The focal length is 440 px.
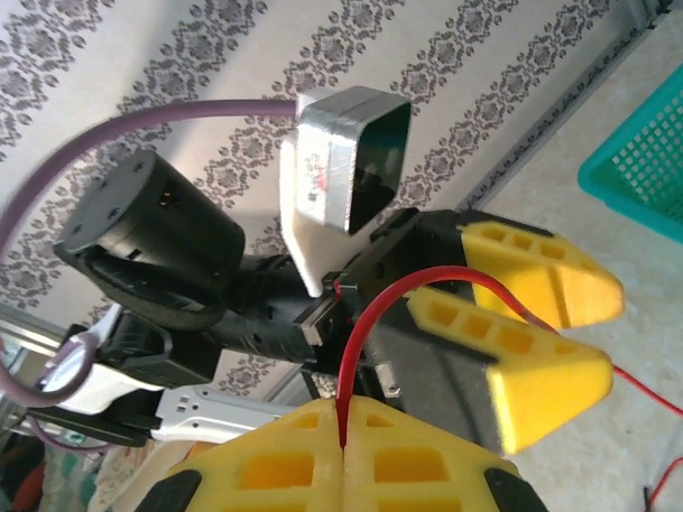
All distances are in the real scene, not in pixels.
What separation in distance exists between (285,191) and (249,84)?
49.1 cm

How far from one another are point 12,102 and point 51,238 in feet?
0.610

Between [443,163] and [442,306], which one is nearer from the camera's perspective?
[442,306]

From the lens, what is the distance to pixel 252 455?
0.226 ft

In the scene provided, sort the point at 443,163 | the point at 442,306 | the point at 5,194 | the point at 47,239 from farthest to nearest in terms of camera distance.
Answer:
the point at 443,163
the point at 47,239
the point at 5,194
the point at 442,306

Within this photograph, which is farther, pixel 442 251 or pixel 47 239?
pixel 47 239

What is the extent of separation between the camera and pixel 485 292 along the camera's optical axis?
183 mm

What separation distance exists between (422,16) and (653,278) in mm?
459

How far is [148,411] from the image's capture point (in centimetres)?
45.8

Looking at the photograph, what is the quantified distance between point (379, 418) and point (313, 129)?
0.099 m

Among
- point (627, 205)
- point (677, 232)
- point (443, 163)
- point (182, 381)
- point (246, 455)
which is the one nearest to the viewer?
point (246, 455)

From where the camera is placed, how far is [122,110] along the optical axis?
56.7 centimetres

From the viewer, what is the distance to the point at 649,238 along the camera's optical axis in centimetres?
51.9

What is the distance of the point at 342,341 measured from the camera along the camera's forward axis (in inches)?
7.04

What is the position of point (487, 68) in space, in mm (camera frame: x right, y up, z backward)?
(232, 299, -703)

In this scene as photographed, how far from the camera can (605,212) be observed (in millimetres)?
577

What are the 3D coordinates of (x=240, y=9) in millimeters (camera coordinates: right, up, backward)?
(-128, 313, -555)

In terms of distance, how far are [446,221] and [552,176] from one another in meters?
0.556

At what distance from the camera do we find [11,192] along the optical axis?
0.570 metres

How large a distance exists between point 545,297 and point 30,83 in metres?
0.614

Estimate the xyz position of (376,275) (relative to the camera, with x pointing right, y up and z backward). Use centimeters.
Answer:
(1.4, -0.8, -17.5)

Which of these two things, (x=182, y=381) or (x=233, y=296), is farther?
(x=182, y=381)

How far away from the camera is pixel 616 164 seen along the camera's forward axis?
0.504 metres
